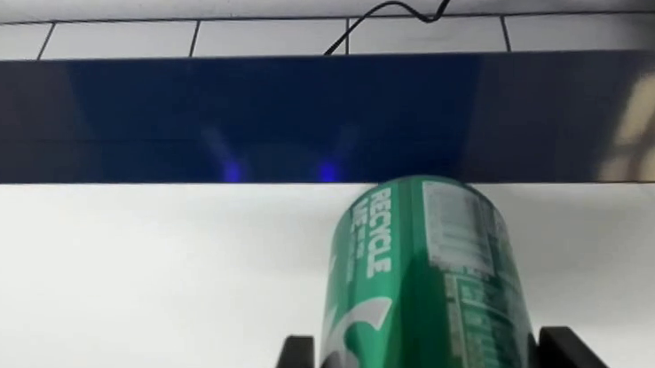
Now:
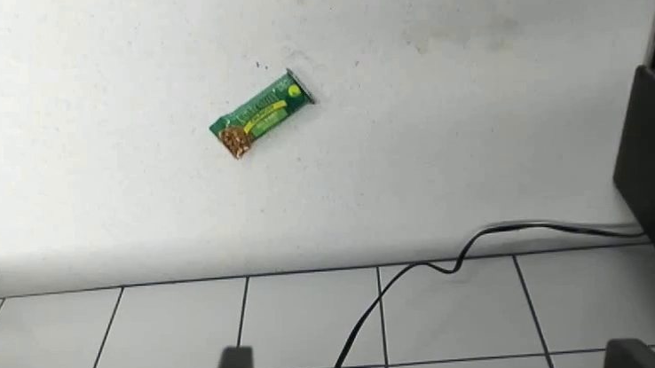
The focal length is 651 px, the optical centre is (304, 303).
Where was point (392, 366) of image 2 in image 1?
hidden
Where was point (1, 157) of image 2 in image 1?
out of view
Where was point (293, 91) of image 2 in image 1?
out of view
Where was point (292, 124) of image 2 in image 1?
out of view
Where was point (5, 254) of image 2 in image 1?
out of view
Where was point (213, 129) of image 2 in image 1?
out of view
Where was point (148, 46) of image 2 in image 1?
out of view
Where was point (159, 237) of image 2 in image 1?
out of view
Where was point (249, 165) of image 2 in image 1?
out of view
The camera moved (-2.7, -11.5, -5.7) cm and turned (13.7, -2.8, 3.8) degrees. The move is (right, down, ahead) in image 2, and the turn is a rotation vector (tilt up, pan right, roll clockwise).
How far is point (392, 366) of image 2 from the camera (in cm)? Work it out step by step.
Same point in image 1: hidden, so can't triangulate
Estimated depth ~ 82.5 cm
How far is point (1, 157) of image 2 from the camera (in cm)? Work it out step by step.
Same point in image 1: out of view, so can't triangulate
Estimated depth ~ 89.4 cm
